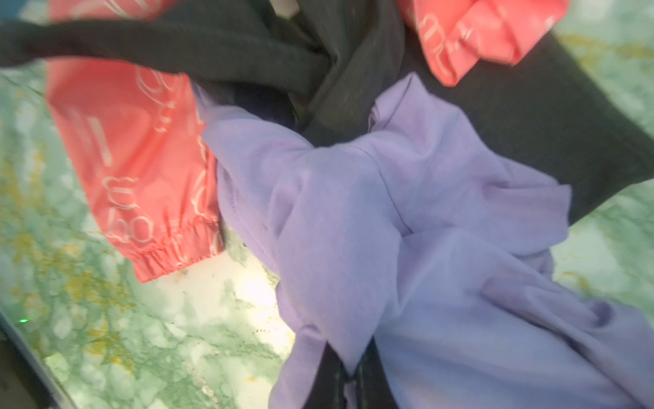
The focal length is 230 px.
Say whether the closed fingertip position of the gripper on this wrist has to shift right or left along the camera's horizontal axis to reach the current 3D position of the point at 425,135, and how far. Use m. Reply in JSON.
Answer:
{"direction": "right", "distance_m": 0.050}

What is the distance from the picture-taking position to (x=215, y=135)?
0.136m

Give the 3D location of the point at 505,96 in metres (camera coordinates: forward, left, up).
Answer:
(0.186, -0.131, 0.078)

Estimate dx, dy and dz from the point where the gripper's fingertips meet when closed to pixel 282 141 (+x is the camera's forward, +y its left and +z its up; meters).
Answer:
(0.035, 0.034, 0.080)

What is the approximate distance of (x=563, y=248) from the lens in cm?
17.7

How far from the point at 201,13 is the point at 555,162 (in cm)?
25.3

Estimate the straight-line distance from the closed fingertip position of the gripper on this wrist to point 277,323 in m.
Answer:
0.132

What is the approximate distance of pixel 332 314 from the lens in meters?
0.080

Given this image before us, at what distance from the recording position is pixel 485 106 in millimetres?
188

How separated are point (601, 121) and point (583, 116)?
0.040ft

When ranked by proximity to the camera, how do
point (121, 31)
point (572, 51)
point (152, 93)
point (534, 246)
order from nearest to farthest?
1. point (121, 31)
2. point (534, 246)
3. point (572, 51)
4. point (152, 93)

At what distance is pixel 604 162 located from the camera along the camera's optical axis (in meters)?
0.170

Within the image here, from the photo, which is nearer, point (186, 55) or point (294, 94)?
point (186, 55)

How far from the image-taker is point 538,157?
0.179 metres

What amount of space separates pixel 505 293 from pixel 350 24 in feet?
0.616

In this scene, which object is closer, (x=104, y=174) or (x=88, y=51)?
(x=88, y=51)

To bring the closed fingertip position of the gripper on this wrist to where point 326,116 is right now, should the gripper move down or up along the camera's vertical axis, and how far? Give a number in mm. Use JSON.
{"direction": "up", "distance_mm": 99}

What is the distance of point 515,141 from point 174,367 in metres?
0.347

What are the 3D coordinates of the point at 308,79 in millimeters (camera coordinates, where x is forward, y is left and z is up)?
(148, 23, 72)

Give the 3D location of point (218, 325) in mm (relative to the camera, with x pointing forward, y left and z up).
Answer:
(207, 114, -108)

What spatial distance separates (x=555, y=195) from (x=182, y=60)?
0.246 meters

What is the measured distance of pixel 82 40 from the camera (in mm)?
116

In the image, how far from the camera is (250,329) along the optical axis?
203 millimetres

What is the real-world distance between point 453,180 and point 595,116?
0.128 metres

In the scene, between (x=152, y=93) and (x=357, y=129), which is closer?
(x=357, y=129)

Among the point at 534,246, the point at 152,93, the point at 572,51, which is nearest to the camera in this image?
the point at 534,246

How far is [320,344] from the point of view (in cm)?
8.2
